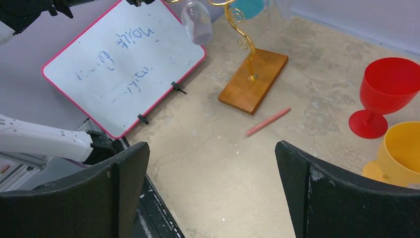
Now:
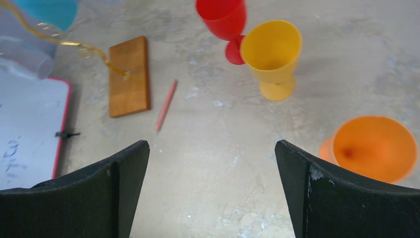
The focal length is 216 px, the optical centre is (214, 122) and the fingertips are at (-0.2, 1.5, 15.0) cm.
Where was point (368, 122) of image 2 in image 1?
out of view
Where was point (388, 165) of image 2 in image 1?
out of view
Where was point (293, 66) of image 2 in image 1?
out of view
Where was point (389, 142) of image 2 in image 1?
out of view
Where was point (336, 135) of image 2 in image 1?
out of view
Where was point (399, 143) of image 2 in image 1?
out of view
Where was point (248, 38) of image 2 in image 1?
[394, 129]
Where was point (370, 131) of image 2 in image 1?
out of view
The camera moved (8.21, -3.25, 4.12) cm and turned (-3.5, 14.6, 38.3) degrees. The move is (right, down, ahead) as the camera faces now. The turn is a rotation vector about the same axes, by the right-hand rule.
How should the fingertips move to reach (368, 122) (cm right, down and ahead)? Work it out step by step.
Same point in image 1: out of view, so can't triangulate
Depth ≈ 26.2 cm
Right of the camera ≈ 19.0 cm
Down from the camera ≈ 0.0 cm
From the fingertips = (right, down, depth) - fingertips = (19.0, 0.0, 26.2) - (-0.2, 1.5, 15.0) = (19.2, -1.5, 11.2) cm
Would the fingertips close on that exact spot? no
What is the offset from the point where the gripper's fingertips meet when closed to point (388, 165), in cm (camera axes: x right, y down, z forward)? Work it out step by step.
Same point in image 1: out of view, so can't triangulate
Depth ≈ 26.4 cm
Right of the camera ≈ 21.6 cm
Down from the camera ≈ 5.4 cm
From the fingertips = (right, down, depth) - fingertips = (21.6, 5.4, 26.4) - (-0.2, 1.5, 15.0) = (21.8, 3.9, 11.4) cm
Would the fingertips close on that exact spot? no
